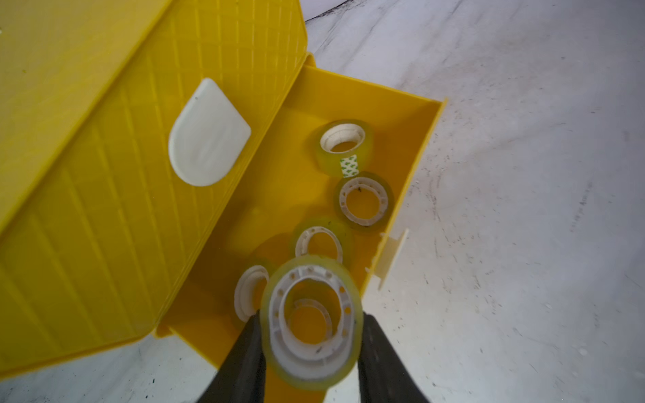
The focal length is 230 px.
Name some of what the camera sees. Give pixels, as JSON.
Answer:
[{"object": "yellow-green transparent tape roll", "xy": [305, 364]}]

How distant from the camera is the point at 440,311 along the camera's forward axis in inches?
8.96

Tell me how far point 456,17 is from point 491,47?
6.6 cm

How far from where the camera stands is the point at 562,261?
22.2 centimetres

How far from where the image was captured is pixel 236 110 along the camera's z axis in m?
0.105

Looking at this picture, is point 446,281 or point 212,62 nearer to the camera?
point 212,62

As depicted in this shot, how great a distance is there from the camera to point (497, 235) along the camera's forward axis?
23.8 centimetres

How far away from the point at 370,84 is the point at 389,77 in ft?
0.656

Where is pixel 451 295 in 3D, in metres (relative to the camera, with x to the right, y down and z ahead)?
(0.126, 0.086, 0.230)

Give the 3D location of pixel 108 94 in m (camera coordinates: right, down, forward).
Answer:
(-0.067, -0.031, 0.069)

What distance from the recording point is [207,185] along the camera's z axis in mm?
106

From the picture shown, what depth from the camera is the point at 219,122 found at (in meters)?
0.099

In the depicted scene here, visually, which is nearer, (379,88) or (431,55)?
(379,88)

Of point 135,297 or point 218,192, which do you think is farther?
point 218,192

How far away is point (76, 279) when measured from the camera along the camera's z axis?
78mm

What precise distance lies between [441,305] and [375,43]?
33.6cm

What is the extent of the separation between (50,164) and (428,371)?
0.279m

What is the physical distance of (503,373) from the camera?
0.206 metres
